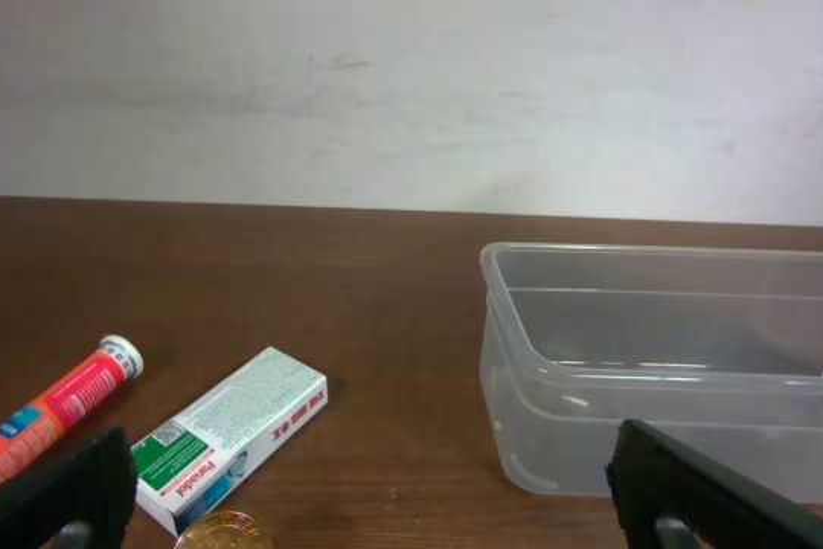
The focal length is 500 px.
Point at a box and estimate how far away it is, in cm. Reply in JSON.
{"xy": [204, 450], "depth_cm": 26.8}
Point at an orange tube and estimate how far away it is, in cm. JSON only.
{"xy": [22, 436], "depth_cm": 27.5}
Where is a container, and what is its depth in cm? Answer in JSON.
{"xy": [683, 337], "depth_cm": 36.3}
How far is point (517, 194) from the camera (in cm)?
62.4
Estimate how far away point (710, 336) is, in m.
0.36
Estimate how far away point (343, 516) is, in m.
0.27
